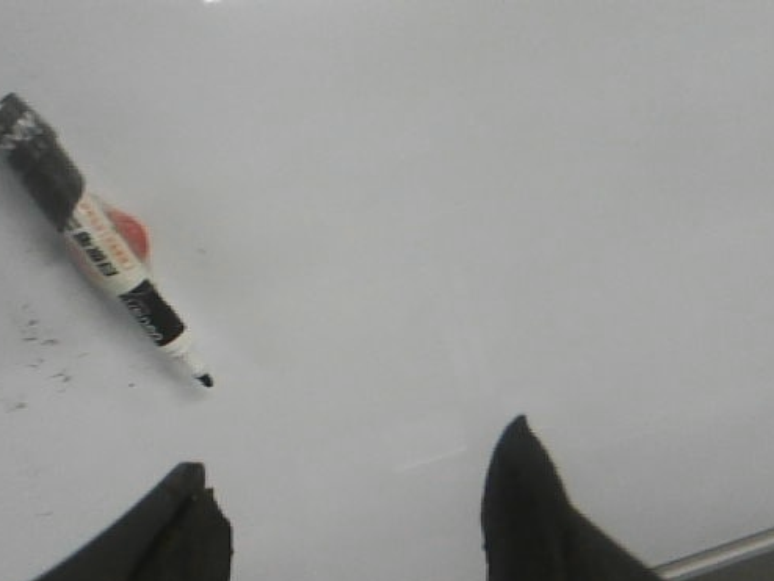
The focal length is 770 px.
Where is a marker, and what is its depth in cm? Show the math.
Position in the image: (105, 238)
Opposite edges: (80, 266), (133, 218)
Apparent size = √((133 - 80)² + (266 - 218)²) = 72 px
True size ≈ 2.9 cm
Depth = focal length × true size / apparent size = 770 × 2.9 / 72 = 31.0 cm
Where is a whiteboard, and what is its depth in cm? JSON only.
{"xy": [436, 218], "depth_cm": 35.4}
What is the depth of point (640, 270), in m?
0.39
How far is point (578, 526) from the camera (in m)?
0.10
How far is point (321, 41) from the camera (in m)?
0.31
